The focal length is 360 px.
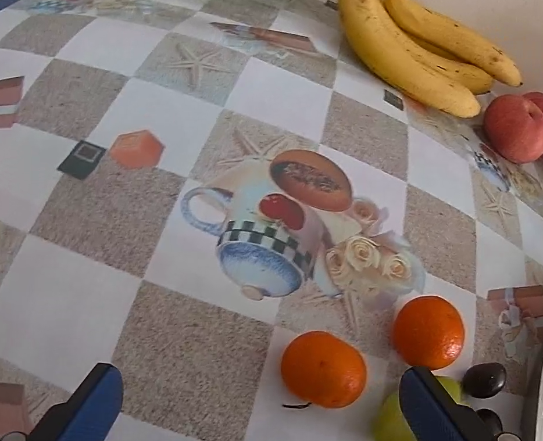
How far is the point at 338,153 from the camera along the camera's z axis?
0.759 ft

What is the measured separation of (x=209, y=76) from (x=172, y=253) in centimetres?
13.3

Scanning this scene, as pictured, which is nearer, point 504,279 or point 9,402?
point 9,402

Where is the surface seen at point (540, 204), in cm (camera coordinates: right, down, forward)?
(28.6, -2.7, 30.2)

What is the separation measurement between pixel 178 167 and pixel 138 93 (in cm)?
6.6

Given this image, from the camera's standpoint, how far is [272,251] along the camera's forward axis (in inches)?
7.25

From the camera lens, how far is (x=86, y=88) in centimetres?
20.2

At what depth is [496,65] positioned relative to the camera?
302 mm

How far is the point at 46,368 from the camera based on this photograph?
12.4 centimetres

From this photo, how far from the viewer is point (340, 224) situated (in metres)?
0.20

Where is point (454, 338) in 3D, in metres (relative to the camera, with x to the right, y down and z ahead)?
(0.092, 0.056, 0.154)

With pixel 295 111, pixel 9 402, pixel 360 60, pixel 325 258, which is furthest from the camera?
pixel 360 60

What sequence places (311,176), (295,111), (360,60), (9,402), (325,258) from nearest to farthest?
(9,402) < (325,258) < (311,176) < (295,111) < (360,60)

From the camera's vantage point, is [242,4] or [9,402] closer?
[9,402]

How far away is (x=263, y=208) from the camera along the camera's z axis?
0.639 ft

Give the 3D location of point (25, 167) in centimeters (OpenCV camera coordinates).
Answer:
(-13.8, -3.5, 16.6)

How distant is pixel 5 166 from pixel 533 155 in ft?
1.43

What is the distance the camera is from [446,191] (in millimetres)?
247

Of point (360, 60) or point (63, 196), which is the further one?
point (360, 60)

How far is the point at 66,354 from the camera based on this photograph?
13.0 centimetres

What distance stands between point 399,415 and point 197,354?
3.73 inches

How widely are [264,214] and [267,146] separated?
1.92 inches

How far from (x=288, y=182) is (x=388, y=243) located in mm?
71
